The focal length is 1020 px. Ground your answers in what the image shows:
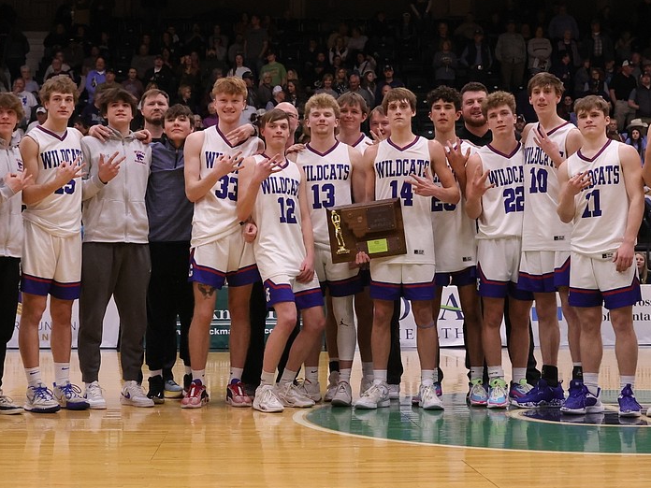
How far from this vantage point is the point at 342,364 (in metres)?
7.41

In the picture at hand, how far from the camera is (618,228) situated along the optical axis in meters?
6.64

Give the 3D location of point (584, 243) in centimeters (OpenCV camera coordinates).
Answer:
(171, 0, 673)

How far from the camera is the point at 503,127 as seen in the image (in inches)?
285

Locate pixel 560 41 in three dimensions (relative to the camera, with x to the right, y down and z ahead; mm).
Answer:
(5189, -4468, 22370)

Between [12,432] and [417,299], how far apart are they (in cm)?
279

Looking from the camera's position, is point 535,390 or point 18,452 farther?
point 535,390

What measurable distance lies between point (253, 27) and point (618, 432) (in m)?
17.2

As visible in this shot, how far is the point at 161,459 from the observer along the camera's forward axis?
5.06m

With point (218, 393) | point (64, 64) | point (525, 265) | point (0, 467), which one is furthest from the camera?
point (64, 64)

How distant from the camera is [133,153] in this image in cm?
740

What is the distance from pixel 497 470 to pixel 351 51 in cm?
1766

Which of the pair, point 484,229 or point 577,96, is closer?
point 484,229

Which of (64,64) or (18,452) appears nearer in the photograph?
(18,452)

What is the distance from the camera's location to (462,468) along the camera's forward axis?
187 inches

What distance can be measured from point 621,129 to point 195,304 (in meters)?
13.6

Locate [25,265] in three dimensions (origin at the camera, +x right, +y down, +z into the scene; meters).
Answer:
(-2.08, 0.15, 7.03)

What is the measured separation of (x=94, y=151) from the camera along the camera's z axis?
7344 millimetres

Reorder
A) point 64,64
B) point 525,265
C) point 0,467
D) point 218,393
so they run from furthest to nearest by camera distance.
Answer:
point 64,64, point 218,393, point 525,265, point 0,467

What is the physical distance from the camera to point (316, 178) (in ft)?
24.3

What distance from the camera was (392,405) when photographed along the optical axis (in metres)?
7.34

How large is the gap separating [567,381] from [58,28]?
15.8 meters

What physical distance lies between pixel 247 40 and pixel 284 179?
49.6ft
